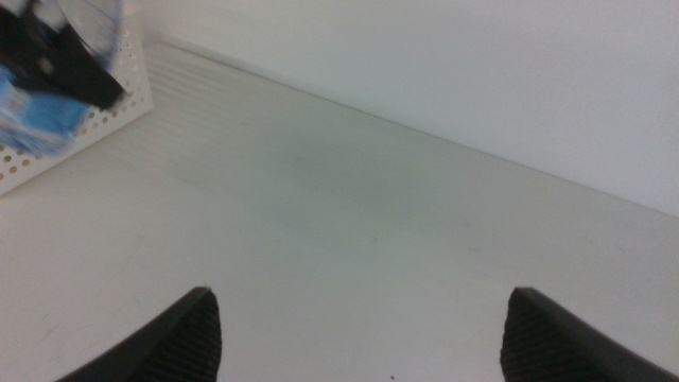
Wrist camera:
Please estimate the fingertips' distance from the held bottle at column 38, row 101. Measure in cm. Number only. 30.5
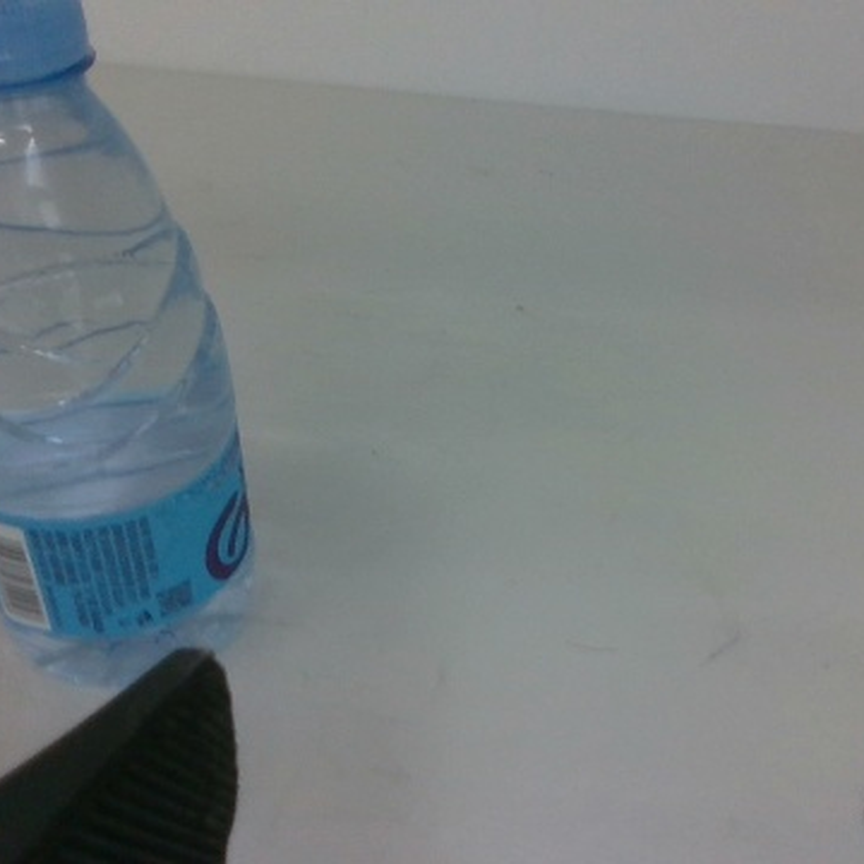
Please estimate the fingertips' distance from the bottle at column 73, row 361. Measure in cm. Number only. 14.5
